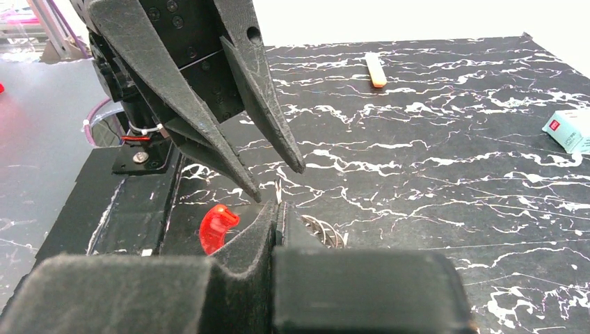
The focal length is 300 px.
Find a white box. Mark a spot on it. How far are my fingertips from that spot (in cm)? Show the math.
Where the fingertips would meet: at (279, 205), depth ≈ 14.9 cm
White box: at (566, 126), depth ≈ 40.7 cm
Forward = object depth − fingertip depth = 40.7 − 14.9 = 25.8 cm
Right of the fingertips ≈ 37.8 cm
Down from the fingertips ≈ -7.6 cm
Distance = √(forward² + right² + down²) = √(25.8² + 37.8² + (-7.6)²) = 46.4 cm
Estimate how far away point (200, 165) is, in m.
0.40
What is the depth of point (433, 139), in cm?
43.0
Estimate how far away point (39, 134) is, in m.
0.45
